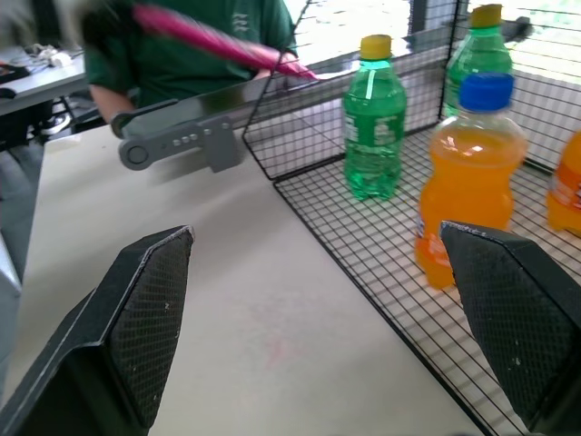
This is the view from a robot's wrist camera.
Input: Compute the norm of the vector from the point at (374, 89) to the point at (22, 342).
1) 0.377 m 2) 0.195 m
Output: 1
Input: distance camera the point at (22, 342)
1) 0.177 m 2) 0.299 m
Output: 2
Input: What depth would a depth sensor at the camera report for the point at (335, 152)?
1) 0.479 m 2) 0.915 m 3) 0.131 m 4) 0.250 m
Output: 1
